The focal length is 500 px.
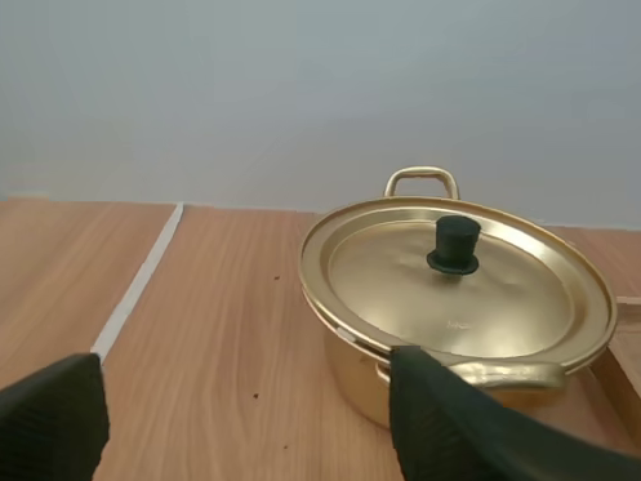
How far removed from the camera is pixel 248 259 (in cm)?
41.9

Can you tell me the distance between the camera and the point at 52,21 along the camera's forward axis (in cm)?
40.9

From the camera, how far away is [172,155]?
0.469m

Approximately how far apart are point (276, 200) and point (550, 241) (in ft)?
0.852

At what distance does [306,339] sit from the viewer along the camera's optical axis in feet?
1.101

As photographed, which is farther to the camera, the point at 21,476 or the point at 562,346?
the point at 562,346

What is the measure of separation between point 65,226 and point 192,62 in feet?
0.618

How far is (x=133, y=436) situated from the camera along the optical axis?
10.25 inches

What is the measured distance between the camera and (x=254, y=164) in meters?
0.473

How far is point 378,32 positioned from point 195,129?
0.587 feet

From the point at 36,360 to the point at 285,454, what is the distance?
0.559 ft

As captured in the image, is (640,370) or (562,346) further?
(640,370)

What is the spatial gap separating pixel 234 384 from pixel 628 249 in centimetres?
38.0

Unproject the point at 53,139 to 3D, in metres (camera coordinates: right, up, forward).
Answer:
(-0.250, 0.094, 0.464)

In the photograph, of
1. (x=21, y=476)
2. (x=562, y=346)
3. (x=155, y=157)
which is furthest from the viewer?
(x=155, y=157)

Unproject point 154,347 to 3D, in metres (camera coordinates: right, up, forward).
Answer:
(-0.109, -0.070, 0.321)

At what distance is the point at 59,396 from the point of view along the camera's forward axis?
0.097 meters

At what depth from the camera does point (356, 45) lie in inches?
16.33

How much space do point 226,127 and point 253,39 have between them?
0.262ft

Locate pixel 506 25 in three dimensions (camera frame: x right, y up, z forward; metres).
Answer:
(0.146, 0.169, 0.404)

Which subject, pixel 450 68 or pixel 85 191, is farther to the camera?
pixel 85 191

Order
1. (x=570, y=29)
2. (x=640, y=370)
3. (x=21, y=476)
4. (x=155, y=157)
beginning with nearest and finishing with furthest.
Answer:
(x=21, y=476) → (x=640, y=370) → (x=570, y=29) → (x=155, y=157)

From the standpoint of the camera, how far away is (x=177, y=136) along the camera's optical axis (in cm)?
46.0
